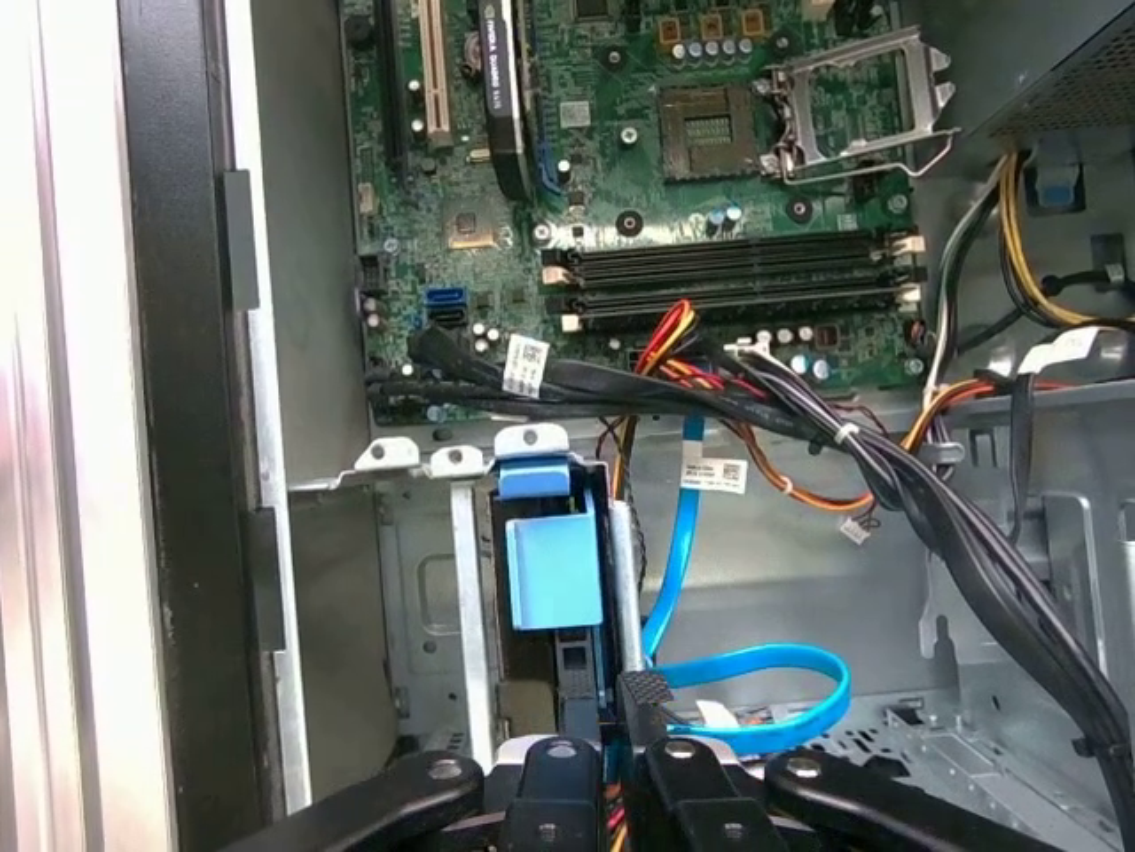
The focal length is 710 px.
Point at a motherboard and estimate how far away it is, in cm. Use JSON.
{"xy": [710, 160], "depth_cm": 30.7}
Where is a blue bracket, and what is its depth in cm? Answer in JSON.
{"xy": [554, 568], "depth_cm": 16.7}
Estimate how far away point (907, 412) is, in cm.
31.0
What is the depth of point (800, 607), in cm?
32.1
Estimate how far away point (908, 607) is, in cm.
32.0
